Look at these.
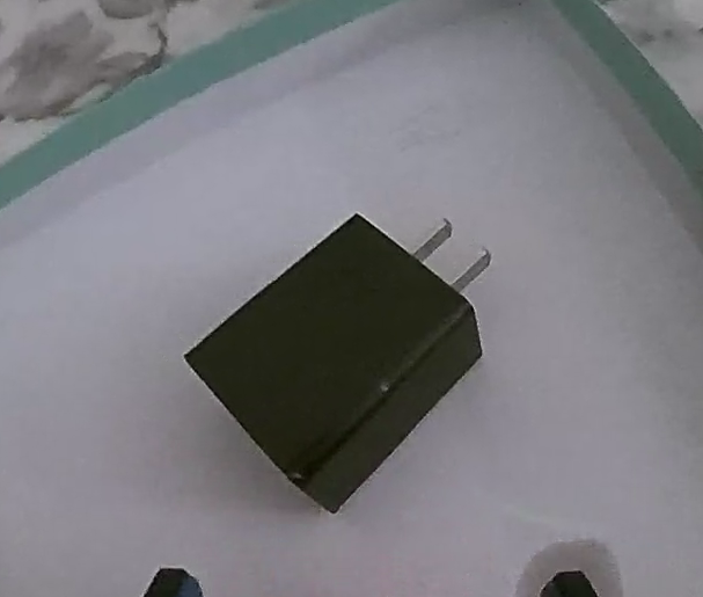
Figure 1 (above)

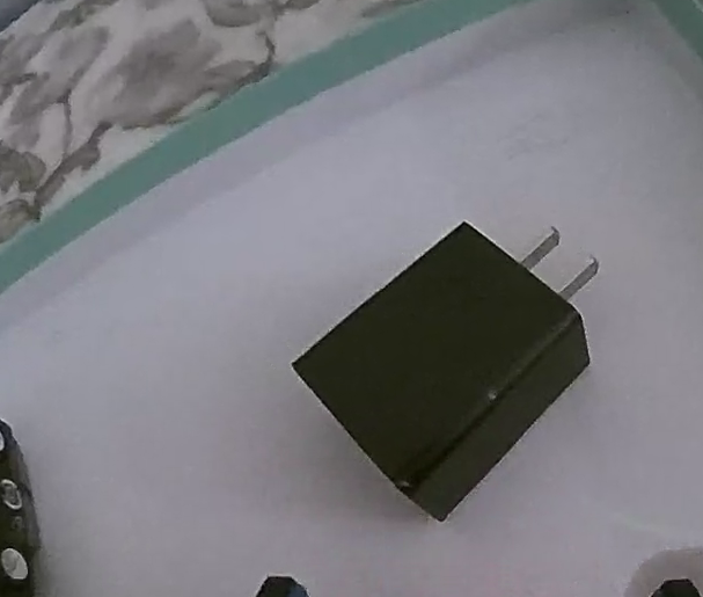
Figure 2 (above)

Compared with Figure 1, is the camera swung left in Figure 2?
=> yes
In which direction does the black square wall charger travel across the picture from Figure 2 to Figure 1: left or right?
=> left
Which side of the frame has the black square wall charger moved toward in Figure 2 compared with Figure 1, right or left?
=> right
